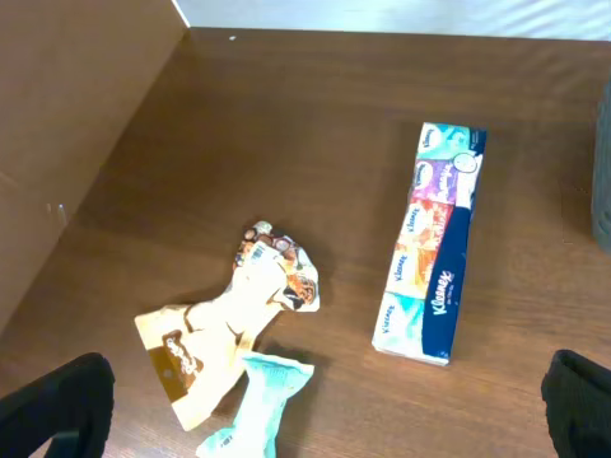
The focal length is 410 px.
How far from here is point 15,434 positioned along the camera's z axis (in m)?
0.069

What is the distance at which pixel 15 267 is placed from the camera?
0.603 metres

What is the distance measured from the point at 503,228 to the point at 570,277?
8.7cm

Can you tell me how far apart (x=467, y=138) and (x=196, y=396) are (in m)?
0.414

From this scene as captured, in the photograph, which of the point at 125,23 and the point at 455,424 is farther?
the point at 125,23

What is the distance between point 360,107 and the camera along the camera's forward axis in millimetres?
597

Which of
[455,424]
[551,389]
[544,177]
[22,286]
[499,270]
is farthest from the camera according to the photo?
[22,286]

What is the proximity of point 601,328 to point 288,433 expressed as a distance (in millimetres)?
334

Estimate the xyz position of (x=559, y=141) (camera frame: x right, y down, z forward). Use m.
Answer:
(0.315, -0.108, 0.482)

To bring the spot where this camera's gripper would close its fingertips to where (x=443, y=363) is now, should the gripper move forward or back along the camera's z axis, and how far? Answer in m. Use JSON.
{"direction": "forward", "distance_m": 0.279}

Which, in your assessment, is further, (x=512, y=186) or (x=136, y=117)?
(x=136, y=117)

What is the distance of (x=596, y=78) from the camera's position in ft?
1.661

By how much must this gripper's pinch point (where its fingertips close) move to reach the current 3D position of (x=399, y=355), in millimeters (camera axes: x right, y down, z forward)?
(91, 100, 335)

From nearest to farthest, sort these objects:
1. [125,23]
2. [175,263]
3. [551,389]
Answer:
[551,389]
[175,263]
[125,23]

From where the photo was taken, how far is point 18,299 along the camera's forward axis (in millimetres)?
615

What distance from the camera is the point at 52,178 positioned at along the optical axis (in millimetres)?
627

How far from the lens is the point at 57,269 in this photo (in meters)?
0.623

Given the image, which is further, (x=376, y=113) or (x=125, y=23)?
(x=125, y=23)

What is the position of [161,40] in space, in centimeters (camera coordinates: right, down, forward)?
(-25.2, -33.4, 75.4)

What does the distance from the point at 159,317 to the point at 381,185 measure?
0.313 metres

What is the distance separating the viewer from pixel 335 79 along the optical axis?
2.087 feet

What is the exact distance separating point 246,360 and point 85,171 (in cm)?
42.0

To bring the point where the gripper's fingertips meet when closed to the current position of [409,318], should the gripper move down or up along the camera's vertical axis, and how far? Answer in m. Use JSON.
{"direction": "down", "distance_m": 0.052}

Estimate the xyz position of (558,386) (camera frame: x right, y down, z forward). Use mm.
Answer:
(53, 33, 81)

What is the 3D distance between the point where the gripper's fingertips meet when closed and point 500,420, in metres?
0.365

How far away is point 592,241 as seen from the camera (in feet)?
1.378

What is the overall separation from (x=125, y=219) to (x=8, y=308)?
0.192 m
